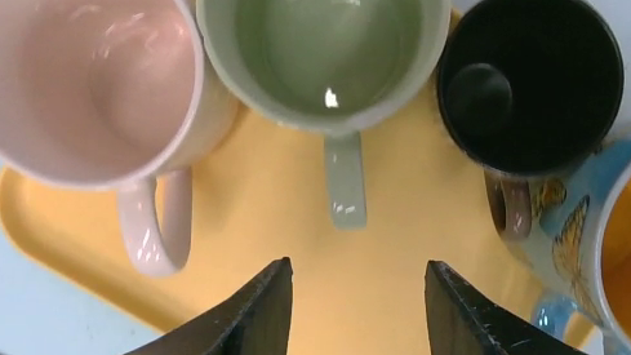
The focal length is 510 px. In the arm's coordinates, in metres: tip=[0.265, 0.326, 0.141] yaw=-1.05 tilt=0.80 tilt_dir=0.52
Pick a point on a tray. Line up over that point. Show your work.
Tray: at (267, 180)
Going straight down, the gripper lands at: (362, 225)
Error right in the picture ≈ -0.050 m
Error up in the picture ≈ 0.025 m
Picture right, in the arm's axes = (cos(yaw), sin(yaw)) = (cos(-1.05), sin(-1.05)) = (0.498, -0.867)
Picture up, in the arm's axes = (-sin(yaw), cos(yaw)) = (0.867, 0.498)
Move = error right × picture right + error up × picture up = -0.050 × (0.498, -0.867) + 0.025 × (0.867, 0.498) = (-0.003, 0.056) m
Goal = tip + move = (0.265, 0.326) + (-0.003, 0.056) = (0.262, 0.382) m
Length of the move = √((-0.003)² + 0.056²) = 0.056 m
Lined up before moving (within 0.02 m)? 0.056 ≥ 0.02, so no
